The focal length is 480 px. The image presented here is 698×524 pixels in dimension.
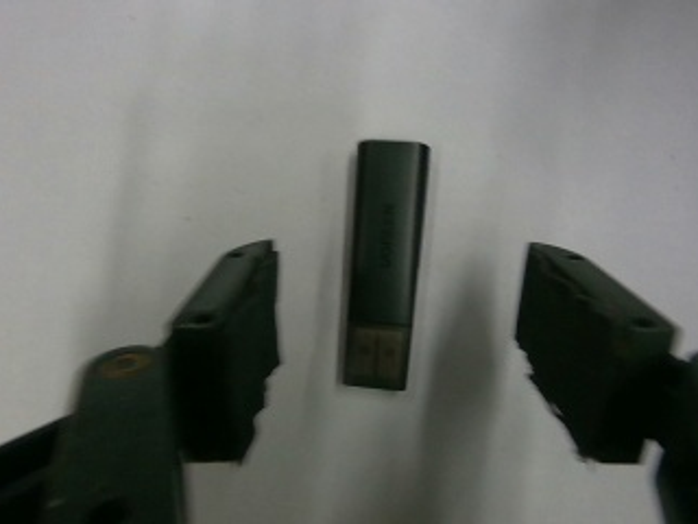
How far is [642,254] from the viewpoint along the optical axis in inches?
4.72

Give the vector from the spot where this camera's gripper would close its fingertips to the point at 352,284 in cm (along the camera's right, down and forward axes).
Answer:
(-1.0, -0.2, 0.3)

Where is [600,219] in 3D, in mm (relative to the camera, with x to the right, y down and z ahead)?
(65, -11, 121)

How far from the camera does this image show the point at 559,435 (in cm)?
12.0

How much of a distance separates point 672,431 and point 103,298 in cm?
13.0

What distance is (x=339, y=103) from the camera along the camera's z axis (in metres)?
0.13

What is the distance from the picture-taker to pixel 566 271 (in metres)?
0.08

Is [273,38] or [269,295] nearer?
[269,295]

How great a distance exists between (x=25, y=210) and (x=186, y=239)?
4.7 cm

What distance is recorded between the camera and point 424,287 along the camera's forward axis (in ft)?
0.41

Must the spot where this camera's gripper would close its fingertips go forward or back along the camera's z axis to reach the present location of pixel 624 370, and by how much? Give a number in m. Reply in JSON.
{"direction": "back", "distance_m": 0.047}

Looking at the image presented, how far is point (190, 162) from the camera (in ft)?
0.42

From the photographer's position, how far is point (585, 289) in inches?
3.00

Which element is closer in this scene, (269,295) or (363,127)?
(269,295)

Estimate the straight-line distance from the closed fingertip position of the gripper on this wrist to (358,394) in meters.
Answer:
0.03

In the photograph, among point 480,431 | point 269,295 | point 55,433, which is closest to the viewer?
point 55,433

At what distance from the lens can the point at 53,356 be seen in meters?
0.13

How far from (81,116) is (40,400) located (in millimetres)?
79

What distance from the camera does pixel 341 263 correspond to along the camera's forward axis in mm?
125

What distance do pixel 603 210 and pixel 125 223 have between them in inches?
5.01

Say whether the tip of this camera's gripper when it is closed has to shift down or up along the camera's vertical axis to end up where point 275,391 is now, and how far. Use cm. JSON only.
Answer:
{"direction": "down", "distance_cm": 2.7}

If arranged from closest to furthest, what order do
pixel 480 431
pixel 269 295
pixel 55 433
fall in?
pixel 55 433, pixel 269 295, pixel 480 431

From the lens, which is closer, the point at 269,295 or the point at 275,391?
the point at 269,295

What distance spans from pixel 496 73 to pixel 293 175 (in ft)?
0.20

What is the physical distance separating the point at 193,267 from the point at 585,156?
4.24 inches

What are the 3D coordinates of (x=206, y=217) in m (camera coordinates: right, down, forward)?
(-0.039, -0.012, 0.128)

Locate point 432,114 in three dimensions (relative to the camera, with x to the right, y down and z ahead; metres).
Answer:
(0.022, -0.039, 0.125)
